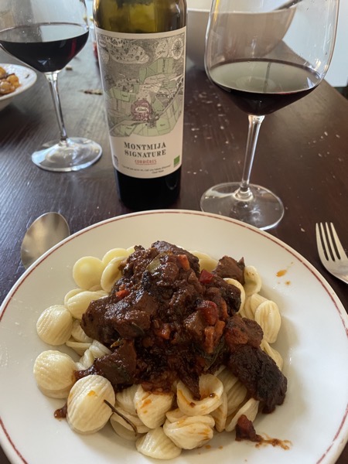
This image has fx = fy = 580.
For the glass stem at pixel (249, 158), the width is 0.8 centimeters.
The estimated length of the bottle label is 12.1 centimeters.
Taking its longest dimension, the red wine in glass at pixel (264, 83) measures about 9.3 centimeters.
